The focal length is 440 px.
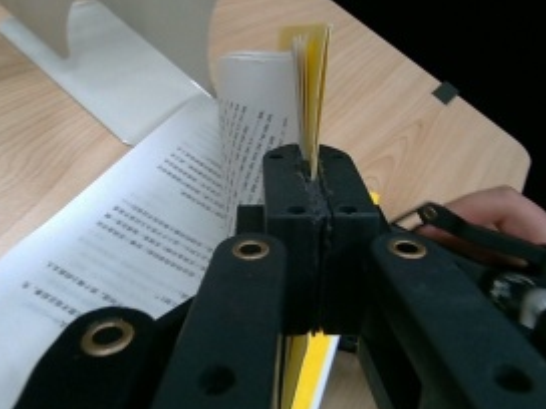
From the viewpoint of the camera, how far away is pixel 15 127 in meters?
0.248

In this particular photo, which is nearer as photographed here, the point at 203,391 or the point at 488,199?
the point at 203,391

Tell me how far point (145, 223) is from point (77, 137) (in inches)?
2.78

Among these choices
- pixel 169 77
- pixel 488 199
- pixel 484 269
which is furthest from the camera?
pixel 169 77

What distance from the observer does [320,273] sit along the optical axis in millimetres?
89

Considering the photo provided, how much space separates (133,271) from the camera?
228mm

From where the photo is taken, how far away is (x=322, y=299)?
8.9 cm

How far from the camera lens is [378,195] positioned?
315 millimetres

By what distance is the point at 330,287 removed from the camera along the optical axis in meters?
0.088

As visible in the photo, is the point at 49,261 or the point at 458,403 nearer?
the point at 458,403

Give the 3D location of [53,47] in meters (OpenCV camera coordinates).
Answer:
(-0.137, -0.099, 0.268)

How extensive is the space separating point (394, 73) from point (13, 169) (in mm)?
368

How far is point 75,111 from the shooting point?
0.271 m

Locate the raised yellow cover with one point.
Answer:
(310,67)

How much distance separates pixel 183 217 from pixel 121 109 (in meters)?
0.089

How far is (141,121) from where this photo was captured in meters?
0.286

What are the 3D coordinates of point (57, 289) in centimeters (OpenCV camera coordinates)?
(-10.3, 4.1, 20.8)

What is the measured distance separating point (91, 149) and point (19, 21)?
0.100 meters

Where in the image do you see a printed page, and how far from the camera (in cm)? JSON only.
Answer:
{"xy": [139, 243], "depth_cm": 23.7}
